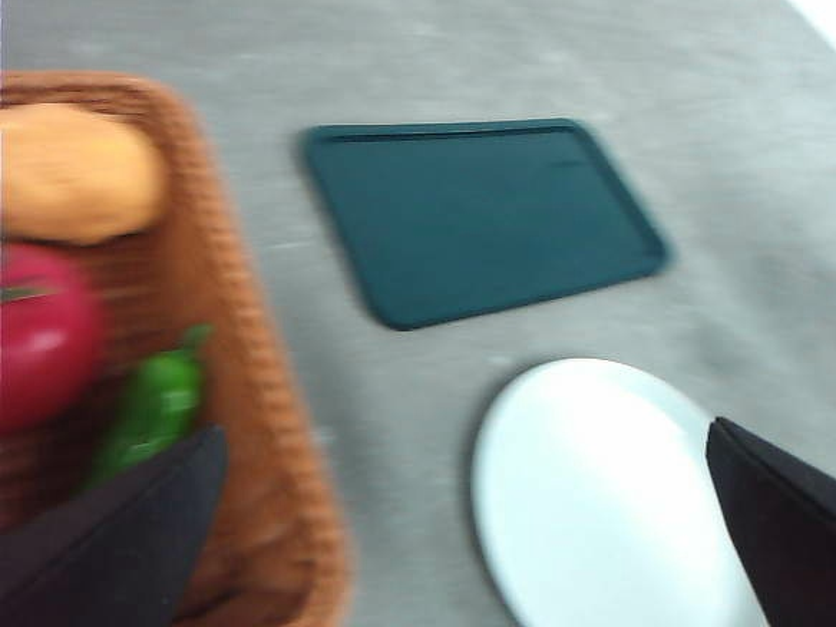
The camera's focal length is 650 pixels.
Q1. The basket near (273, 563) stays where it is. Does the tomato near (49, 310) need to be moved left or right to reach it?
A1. right

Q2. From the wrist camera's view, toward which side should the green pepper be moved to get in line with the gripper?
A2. right

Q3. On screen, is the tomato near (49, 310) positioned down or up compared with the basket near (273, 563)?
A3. up

